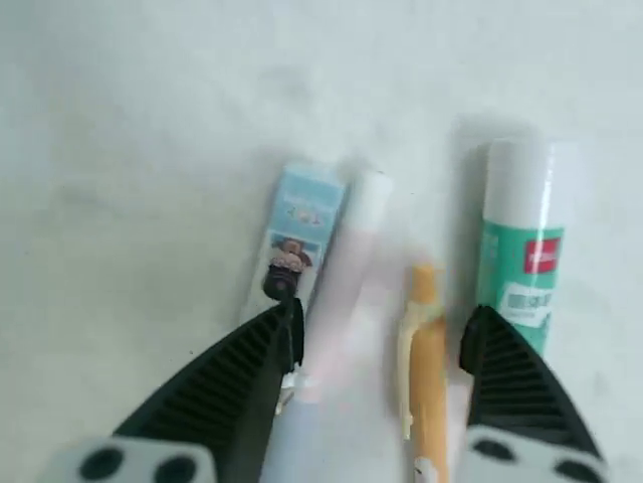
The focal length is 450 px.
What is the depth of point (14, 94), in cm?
11.7
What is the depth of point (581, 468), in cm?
7.2
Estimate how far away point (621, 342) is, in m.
0.135
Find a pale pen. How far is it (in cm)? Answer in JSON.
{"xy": [341, 273], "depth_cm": 12.4}
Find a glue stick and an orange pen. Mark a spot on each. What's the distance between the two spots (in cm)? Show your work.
Glue stick: pixel (518, 230), depth ≈ 10.9 cm
Orange pen: pixel (426, 341), depth ≈ 13.0 cm
Offset across the image ≈ 3.6 cm
Depth offset = 13.0 - 10.9 = 2.1 cm
Straight-line distance = √(offset across the image² + depth offset²) = √(3.6² + 2.1²) = 4.2 cm
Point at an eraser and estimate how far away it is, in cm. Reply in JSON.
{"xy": [307, 216], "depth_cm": 11.4}
